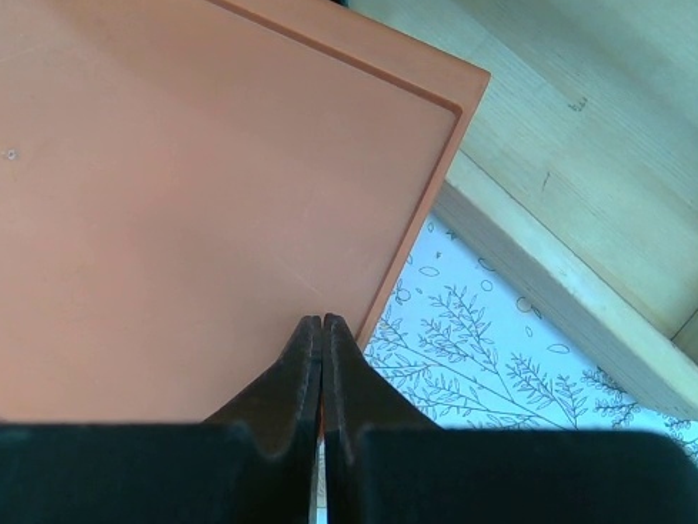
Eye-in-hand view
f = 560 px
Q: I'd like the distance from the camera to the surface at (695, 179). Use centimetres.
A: 31.4
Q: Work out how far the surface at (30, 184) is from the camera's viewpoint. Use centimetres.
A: 15.2
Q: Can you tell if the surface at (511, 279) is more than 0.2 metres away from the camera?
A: yes
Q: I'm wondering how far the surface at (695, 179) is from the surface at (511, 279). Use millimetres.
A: 121
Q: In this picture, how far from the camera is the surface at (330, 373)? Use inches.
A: 4.1
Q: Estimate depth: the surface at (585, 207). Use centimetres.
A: 30.9
